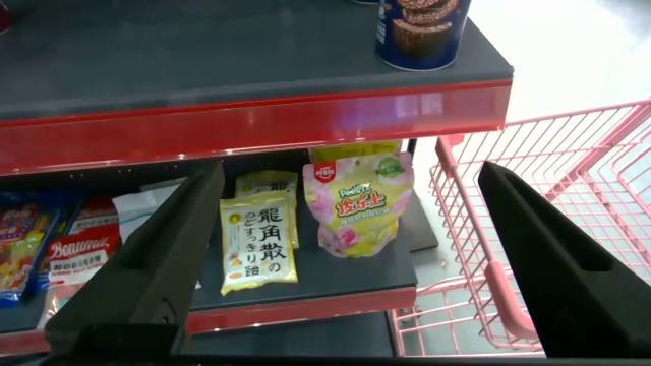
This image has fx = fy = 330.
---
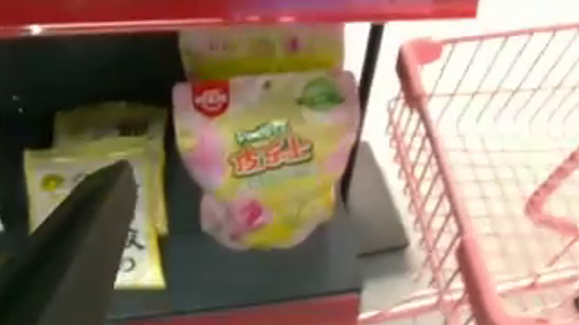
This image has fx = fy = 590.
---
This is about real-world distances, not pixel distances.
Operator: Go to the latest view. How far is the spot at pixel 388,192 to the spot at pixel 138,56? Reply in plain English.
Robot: It's about 0.787 metres.
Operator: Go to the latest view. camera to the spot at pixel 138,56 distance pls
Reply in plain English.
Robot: Estimated at 0.687 metres.
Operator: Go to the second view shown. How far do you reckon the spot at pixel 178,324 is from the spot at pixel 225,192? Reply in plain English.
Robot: My estimate is 0.148 metres.
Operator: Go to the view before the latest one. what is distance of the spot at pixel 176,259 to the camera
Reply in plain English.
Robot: It's roughly 0.084 metres from the lens.
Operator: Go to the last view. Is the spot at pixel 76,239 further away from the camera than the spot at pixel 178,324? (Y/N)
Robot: N
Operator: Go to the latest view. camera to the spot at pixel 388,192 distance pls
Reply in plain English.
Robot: It's 1.340 metres away.
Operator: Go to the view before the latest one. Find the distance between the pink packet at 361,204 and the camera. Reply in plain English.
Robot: I'd estimate 0.536 metres.
